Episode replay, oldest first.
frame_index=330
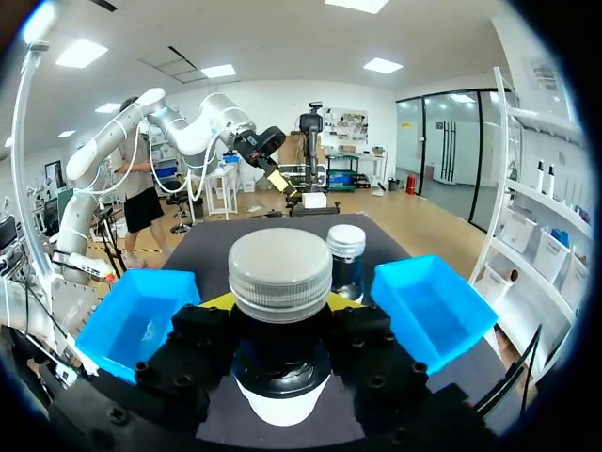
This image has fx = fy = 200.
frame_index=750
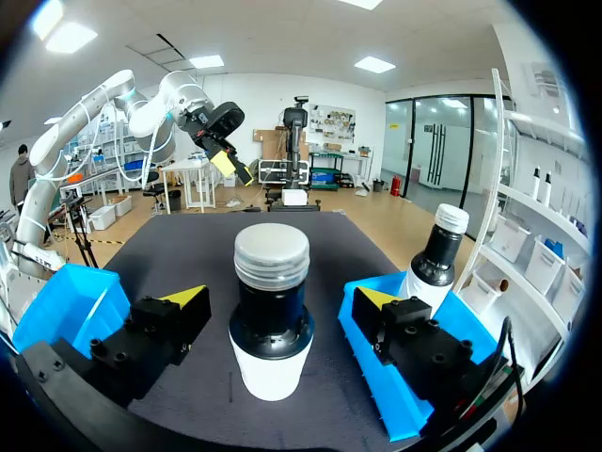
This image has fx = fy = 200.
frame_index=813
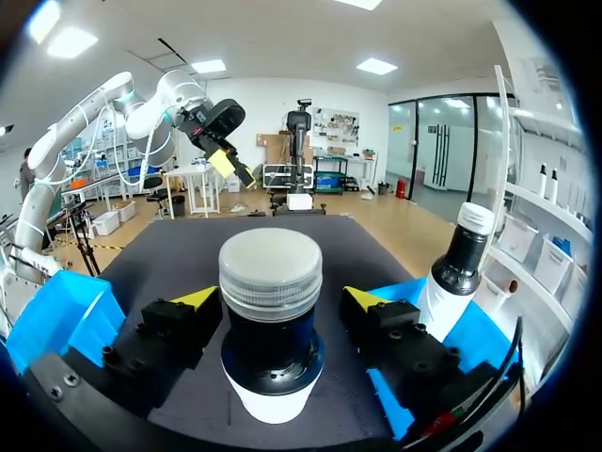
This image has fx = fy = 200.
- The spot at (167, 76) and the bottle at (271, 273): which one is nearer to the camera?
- The bottle at (271, 273)
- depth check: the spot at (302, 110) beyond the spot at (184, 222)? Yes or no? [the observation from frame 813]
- Yes
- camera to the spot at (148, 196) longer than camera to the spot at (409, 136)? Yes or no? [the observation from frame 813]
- No
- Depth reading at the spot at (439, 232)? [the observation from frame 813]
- 232 cm
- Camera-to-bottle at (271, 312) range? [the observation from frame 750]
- 10 cm
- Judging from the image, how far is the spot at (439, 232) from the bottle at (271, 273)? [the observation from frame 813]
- 316 cm
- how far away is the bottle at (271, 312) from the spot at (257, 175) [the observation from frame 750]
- 403 cm
